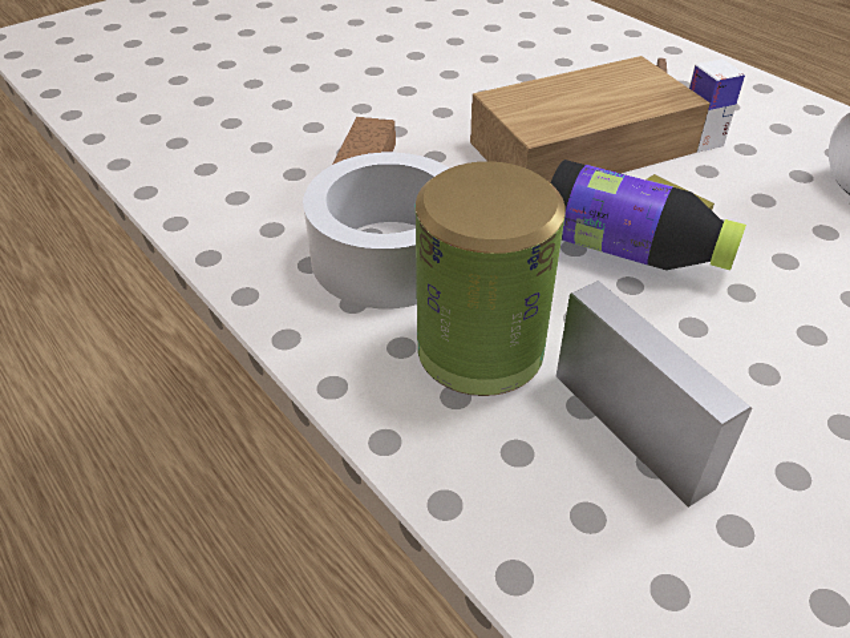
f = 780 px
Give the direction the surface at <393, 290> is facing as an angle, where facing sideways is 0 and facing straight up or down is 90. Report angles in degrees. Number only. 0
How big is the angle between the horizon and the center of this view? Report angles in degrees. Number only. 44
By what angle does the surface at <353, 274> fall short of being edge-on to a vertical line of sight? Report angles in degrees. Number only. 0
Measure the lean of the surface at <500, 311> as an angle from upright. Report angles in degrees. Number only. 0
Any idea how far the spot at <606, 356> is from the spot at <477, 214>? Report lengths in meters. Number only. 0.10
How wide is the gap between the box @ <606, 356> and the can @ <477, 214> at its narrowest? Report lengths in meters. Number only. 0.01
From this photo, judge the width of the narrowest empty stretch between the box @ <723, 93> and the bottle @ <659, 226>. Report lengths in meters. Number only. 0.12
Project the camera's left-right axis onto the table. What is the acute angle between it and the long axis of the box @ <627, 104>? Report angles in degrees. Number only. 24
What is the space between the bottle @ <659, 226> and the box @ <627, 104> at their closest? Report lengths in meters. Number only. 0.02
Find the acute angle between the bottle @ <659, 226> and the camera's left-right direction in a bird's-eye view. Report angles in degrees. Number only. 27
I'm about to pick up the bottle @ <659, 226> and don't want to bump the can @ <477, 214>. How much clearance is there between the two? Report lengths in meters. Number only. 0.07
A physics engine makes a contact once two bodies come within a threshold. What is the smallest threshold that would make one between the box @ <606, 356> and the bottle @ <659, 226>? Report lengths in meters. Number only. 0.09
